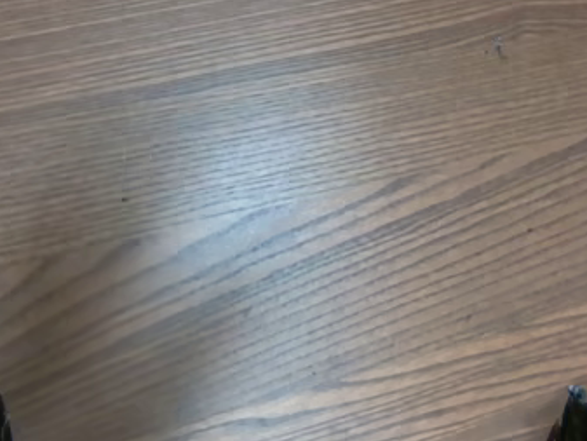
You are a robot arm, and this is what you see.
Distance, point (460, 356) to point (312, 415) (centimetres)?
Estimated: 10.9 cm.
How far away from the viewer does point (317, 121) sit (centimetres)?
Roughly 37.3 cm from the viewpoint.
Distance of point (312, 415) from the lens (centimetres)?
Somewhere near 36.1 cm.
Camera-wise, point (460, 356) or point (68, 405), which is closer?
Closer: point (68, 405)
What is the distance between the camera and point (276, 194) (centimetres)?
Its depth is about 36.5 cm.
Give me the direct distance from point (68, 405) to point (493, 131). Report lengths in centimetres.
They're about 33.0 cm apart.
